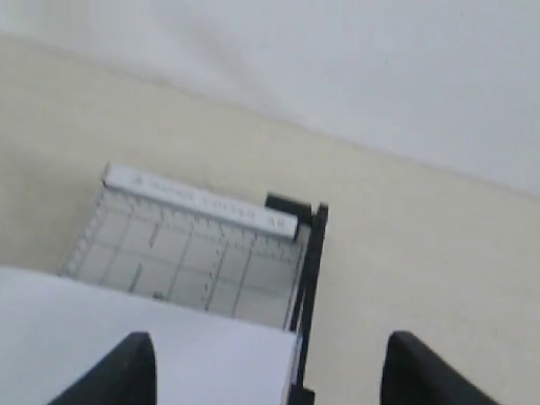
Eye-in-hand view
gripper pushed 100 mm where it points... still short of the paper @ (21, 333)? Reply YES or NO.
YES
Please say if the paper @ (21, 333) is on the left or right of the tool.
Left
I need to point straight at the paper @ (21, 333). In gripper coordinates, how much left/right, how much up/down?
Left 172 mm, down 121 mm
